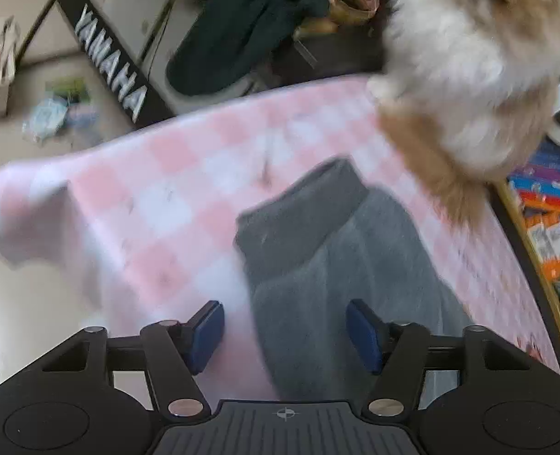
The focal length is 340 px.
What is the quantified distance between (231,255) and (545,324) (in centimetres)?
80.6

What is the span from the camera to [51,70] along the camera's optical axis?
891 mm

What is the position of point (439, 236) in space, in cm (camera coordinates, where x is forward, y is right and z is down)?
(35.8, 17.9, 1.0)

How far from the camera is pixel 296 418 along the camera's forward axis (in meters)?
0.058

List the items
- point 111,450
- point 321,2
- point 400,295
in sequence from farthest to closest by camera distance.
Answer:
1. point 321,2
2. point 400,295
3. point 111,450

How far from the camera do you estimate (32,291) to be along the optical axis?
2.171 feet

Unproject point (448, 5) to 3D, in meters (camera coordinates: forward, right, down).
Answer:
(0.252, 0.162, -0.214)

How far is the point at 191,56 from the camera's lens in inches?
13.58

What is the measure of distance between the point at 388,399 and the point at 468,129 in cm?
35.4

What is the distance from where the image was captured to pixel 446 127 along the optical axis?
345 mm

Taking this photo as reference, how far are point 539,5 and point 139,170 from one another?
34.2cm

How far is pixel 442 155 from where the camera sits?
38.0 cm

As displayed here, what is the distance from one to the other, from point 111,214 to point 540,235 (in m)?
0.727

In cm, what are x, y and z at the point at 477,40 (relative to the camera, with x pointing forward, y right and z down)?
(24.7, 18.3, -17.4)

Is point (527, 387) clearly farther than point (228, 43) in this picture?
No

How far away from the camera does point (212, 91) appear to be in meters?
0.367

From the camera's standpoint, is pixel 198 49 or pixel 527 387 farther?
pixel 198 49

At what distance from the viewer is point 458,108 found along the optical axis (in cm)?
31.5

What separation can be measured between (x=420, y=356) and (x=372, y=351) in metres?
0.026

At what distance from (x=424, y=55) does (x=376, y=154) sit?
0.382 ft

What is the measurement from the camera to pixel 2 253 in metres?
0.164

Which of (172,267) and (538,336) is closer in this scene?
(172,267)

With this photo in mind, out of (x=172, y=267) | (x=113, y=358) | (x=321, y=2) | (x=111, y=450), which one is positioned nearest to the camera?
(x=111, y=450)
